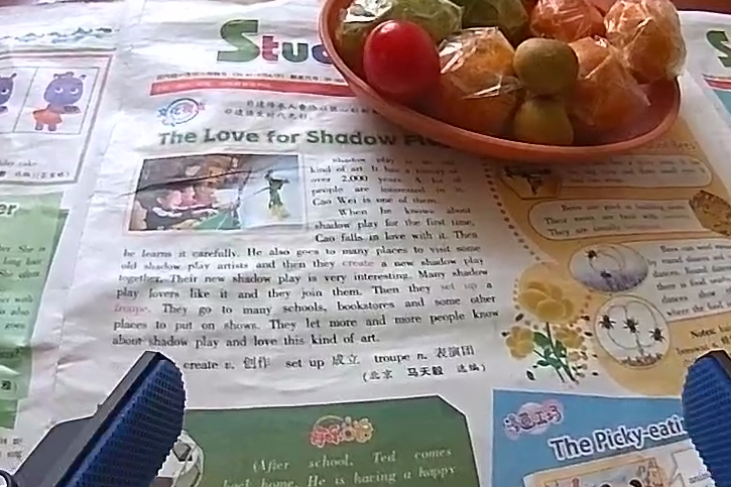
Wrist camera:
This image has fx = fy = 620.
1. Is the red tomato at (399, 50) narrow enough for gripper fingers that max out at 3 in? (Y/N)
Y
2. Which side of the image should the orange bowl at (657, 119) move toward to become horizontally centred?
left
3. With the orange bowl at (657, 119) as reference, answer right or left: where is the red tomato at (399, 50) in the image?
left
